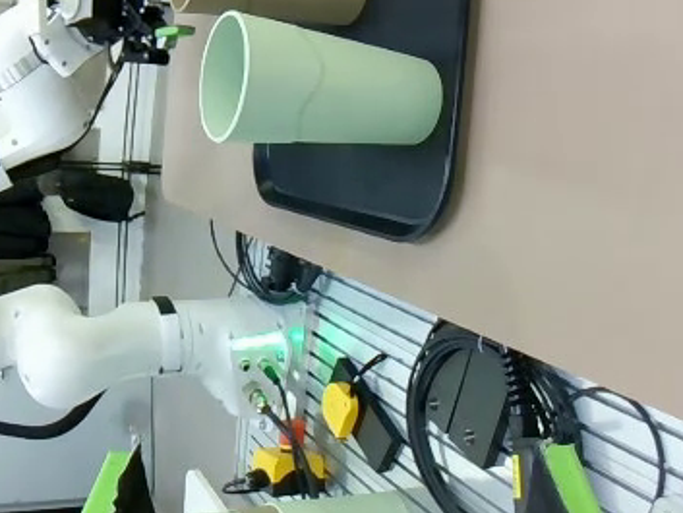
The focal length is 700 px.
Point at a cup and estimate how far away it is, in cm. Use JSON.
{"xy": [277, 82], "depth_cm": 42.0}
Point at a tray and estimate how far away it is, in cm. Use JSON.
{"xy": [386, 192], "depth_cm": 56.3}
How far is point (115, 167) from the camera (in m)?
4.077
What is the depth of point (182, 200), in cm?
103.1
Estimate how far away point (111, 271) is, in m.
4.239
